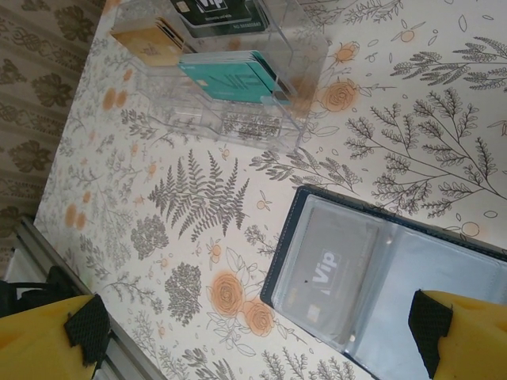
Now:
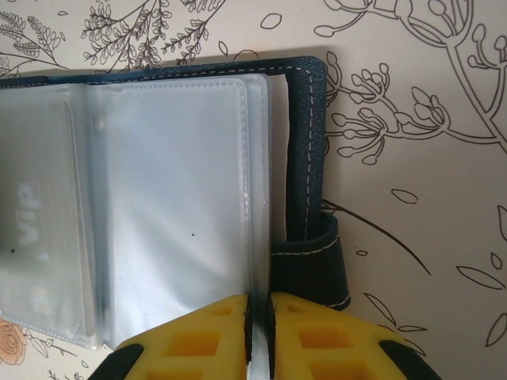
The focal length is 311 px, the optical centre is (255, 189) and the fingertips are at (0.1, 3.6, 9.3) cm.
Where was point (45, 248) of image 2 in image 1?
[330, 288]
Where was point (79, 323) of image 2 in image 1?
[337, 334]
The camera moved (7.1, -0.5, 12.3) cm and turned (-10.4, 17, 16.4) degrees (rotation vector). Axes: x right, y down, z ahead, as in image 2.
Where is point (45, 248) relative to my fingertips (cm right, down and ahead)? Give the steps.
Match in image 1: (330, 288)
Lens distortion: small
Corrected for the turn = (330, 288) rotated by (10.4, -17, -16.4) degrees = (252, 216)
Disparity in x = 252 − 45 = 207 px
Pixels from centre = 252 − 255 = -3 px
Depth = (focal length × move right − pixels from centre × move ahead) ÷ disparity = (311 × 7.1 − (-3) × 12.3) ÷ 207 = (2208.1 − (-36.9)) ÷ 207 = 2245 ÷ 207 = 10.8 cm
Right of the camera = (x − centre x) × depth ÷ focal length = (45 − 255) × 10.8 ÷ 311 = -7.3 cm
Down from the camera = (y − centre y) × depth ÷ focal length = (248 − 189) × 10.8 ÷ 311 = 2.0 cm
Offset = (right, down, depth) − fingertips = (-7.3, 2.0, 10.8) − (0.1, 3.6, 9.3) = (-7.4, -1.6, 1.5) cm
Is that point where the fingertips would close? no
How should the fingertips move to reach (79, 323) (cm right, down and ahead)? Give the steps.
Match in image 1: (337, 334)
Lens distortion: small
Corrected for the turn = (337, 334) rotated by (10.4, -17, -16.4) degrees = (268, 252)
Disparity in x = 268 − 79 = 189 px
Pixels from centre = 268 − 255 = 13 px
Depth = (focal length × move right − pixels from centre × move ahead) ÷ disparity = (311 × 7.1 − 13 × 12.3) ÷ 189 = (2208.1 − 159.9) ÷ 189 = 2048.2 ÷ 189 = 10.8 cm
Right of the camera = (x − centre x) × depth ÷ focal length = (79 − 255) × 10.8 ÷ 311 = -6.1 cm
Down from the camera = (y − centre y) × depth ÷ focal length = (323 − 189) × 10.8 ÷ 311 = 4.7 cm
Offset = (right, down, depth) − fingertips = (-6.1, 4.7, 10.8) − (0.1, 3.6, 9.3) = (-6.2, 1.1, 1.5) cm
Is that point where the fingertips would close? no
